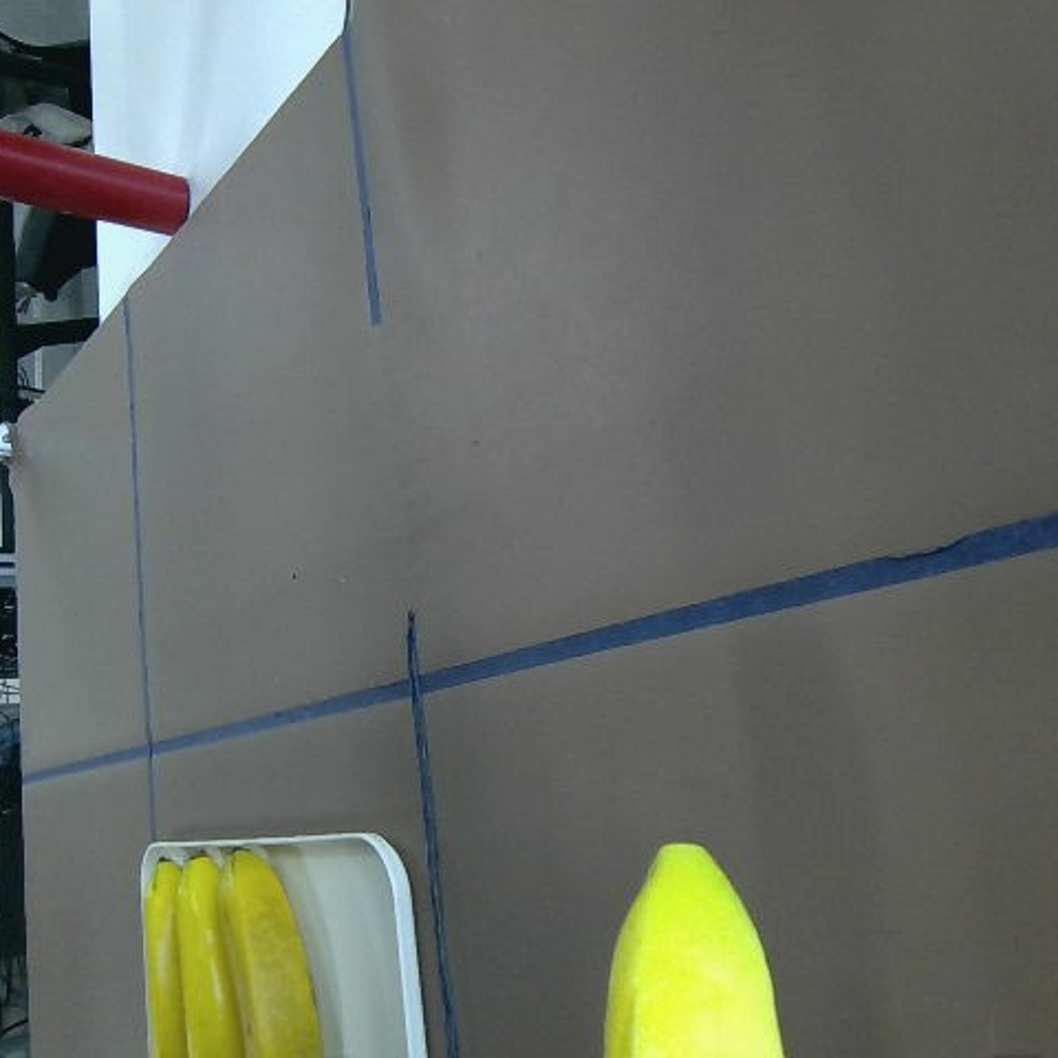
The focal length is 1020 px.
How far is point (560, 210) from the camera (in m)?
0.46
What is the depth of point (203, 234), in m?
0.77
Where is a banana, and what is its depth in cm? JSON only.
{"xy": [691, 979], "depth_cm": 15.8}
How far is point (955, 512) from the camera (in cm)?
31.6
